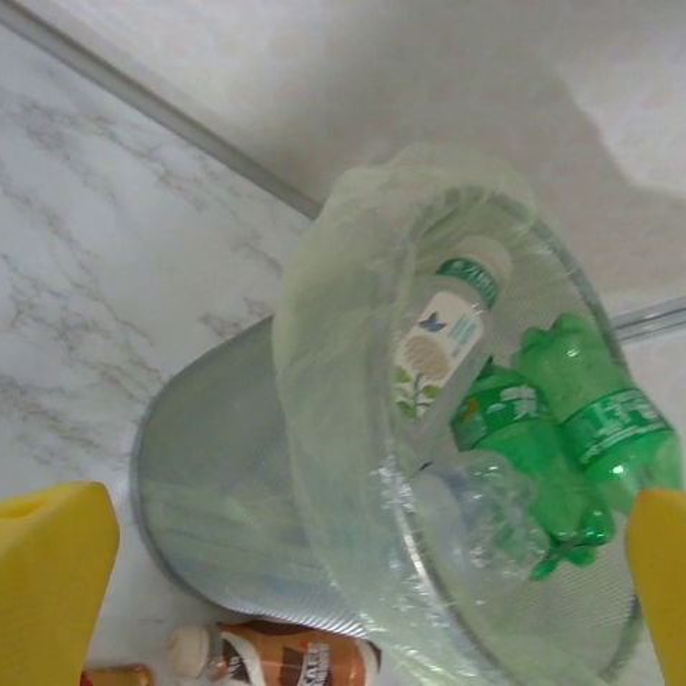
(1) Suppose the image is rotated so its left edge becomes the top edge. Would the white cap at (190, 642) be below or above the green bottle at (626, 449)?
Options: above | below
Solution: above
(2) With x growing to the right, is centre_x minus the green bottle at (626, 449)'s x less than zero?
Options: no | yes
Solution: yes
